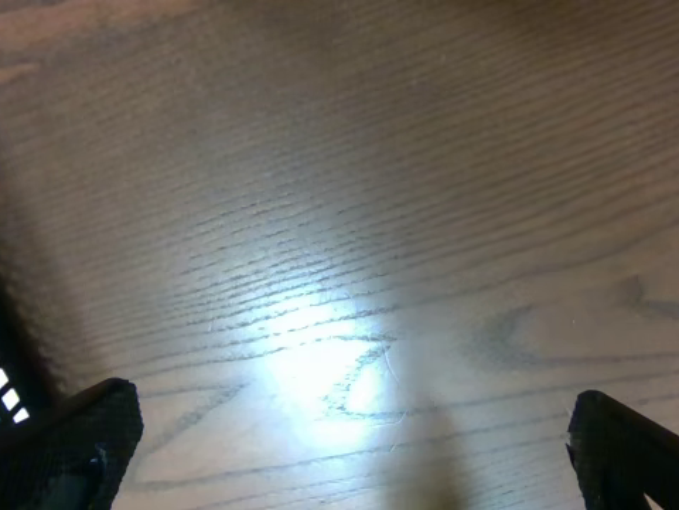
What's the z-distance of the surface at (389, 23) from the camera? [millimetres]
195 millimetres

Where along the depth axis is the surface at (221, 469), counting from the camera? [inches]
11.0 inches

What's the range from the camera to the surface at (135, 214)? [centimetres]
22.7 centimetres

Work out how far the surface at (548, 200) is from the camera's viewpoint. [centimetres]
22.0 centimetres

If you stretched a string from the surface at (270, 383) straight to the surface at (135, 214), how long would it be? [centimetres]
11.5 centimetres

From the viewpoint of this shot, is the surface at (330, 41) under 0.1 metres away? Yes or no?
no

